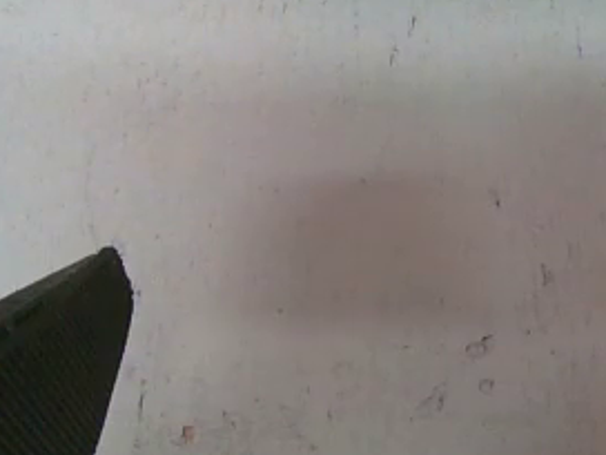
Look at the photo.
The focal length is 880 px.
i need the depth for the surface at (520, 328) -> approximately 0.187 meters
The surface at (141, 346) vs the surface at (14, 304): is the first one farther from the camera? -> yes
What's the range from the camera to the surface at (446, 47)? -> approximately 0.215 meters
